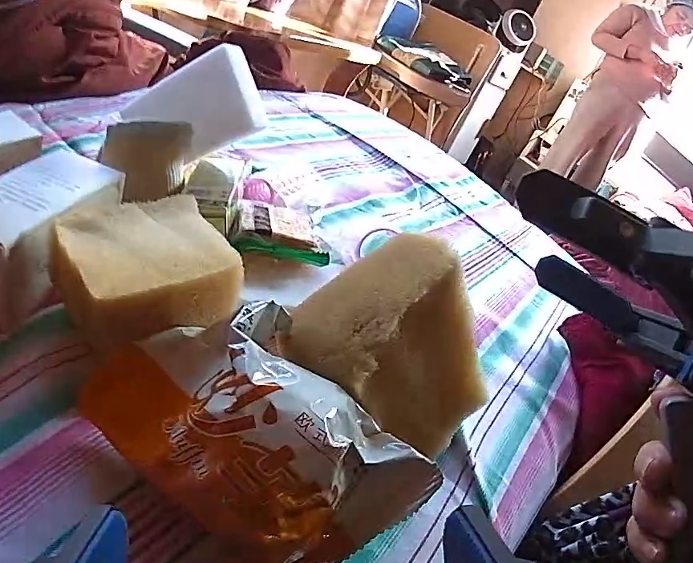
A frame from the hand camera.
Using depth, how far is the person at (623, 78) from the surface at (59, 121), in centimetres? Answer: 221 cm
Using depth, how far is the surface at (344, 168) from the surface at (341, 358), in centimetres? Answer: 39 cm
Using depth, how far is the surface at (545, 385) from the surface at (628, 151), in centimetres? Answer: 258 cm
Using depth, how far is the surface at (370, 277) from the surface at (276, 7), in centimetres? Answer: 143 cm
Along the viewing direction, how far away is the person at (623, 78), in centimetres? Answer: 181 cm
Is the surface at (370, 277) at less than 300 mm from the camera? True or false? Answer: true
